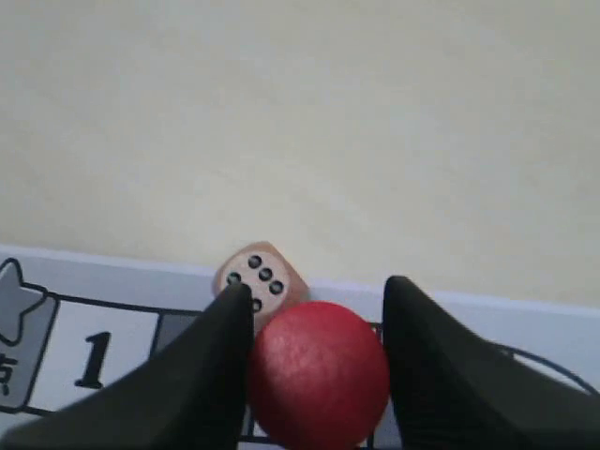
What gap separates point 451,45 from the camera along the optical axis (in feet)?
0.77

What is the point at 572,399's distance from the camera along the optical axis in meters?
0.06

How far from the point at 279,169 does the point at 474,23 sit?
125mm

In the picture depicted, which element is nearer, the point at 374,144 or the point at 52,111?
the point at 374,144

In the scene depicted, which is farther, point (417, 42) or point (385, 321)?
point (417, 42)

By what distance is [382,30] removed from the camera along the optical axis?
24.1 cm

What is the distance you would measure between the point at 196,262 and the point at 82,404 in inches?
5.56

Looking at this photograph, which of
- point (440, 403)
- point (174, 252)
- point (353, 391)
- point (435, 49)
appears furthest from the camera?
point (435, 49)

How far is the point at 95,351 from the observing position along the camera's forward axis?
0.20 metres

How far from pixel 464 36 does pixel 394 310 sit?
0.18 metres

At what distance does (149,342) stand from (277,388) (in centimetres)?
10.9

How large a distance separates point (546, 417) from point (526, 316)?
142 mm

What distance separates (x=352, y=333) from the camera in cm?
11.0

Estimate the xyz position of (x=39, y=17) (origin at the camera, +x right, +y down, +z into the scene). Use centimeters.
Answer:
(-14.7, -10.8, 26.5)

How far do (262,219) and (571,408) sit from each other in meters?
0.16

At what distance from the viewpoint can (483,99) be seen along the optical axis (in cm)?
22.1

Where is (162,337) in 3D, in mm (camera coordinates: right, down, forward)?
(-58, 55, 196)

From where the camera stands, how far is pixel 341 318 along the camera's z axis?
0.369ft

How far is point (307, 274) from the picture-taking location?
19.9 cm

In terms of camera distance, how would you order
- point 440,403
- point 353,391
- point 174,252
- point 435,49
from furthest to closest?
1. point 435,49
2. point 174,252
3. point 353,391
4. point 440,403

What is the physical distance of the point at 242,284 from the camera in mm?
118

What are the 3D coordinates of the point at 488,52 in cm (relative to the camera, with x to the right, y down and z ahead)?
(9.3, -7.6, 23.0)
